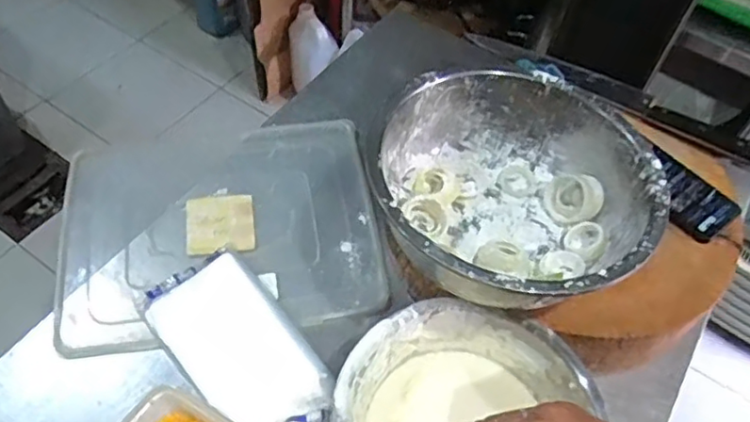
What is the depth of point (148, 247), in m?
0.711
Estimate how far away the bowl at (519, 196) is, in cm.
62.0
